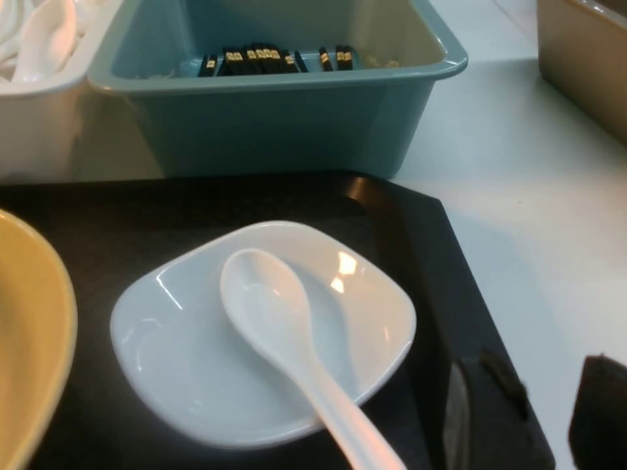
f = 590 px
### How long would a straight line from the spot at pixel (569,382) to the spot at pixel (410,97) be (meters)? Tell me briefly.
They're about 0.185m apart.

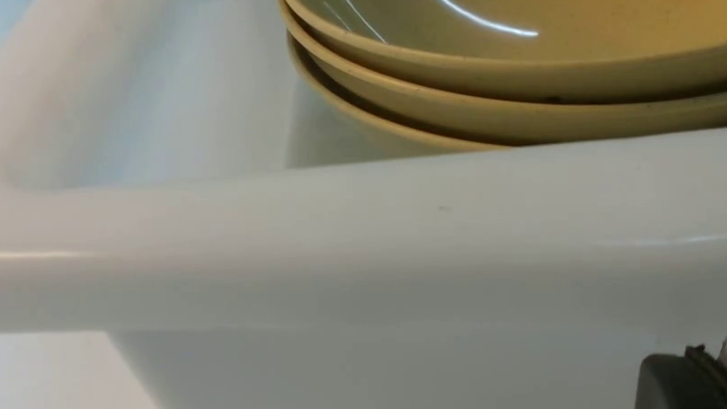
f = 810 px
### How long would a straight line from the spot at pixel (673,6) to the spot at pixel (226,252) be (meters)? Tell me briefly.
They're about 0.301m apart.

